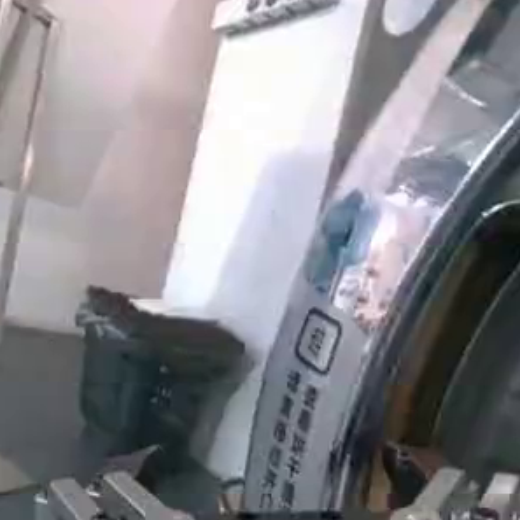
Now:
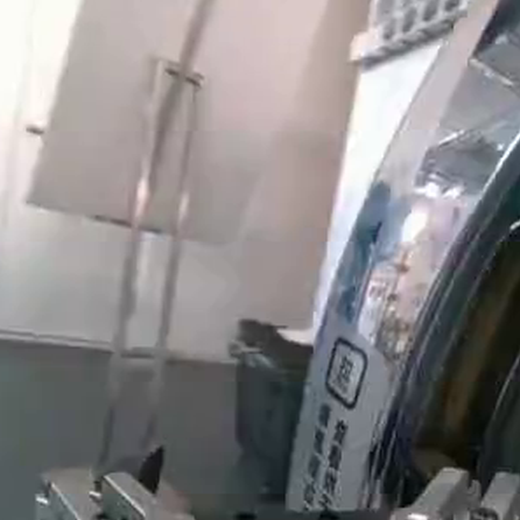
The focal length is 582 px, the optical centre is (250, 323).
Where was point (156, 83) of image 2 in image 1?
[1, 16]
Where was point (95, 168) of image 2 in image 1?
out of view
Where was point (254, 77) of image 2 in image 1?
[112, 27]
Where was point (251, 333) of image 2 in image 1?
[100, 302]
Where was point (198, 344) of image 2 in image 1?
[40, 310]
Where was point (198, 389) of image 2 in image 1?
[39, 358]
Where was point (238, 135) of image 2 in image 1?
[93, 87]
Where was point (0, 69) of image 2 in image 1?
out of view
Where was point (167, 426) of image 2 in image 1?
[3, 398]
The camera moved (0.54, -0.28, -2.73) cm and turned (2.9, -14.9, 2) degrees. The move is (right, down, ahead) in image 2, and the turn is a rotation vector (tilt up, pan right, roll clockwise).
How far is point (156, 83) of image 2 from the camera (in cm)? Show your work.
In image 1: (1, 16)
Lens distortion: small
Corrected for the turn = (1, 16) rotated by (-2.9, 14.9, -2) degrees = (160, 79)
Shift in x = 160 - 156 = 4 px, too small to triangulate
Depth by eye: about 126.1 cm
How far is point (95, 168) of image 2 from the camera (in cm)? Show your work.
In image 1: out of view, so can't triangulate
Depth by eye: about 127.7 cm
